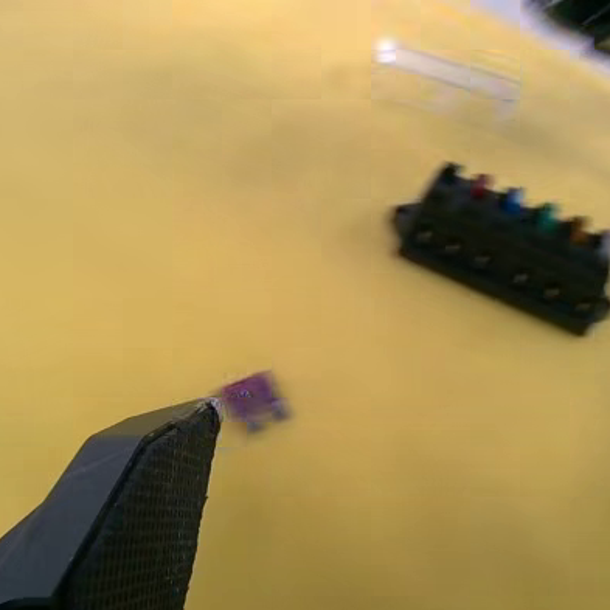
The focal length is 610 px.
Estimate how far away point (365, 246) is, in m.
0.294
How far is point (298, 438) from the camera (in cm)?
20.4
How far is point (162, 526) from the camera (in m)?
0.077
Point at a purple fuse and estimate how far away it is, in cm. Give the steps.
Pixel: (252, 399)
Endpoints: (230, 412), (276, 393)
Apparent size = sqrt((276 - 230)**2 + (412 - 393)**2) = 50 px
True size ~ 1.7 cm
Distance from the camera = focal length * true size / apparent size = 610 * 1.7 / 50 = 20.7 cm
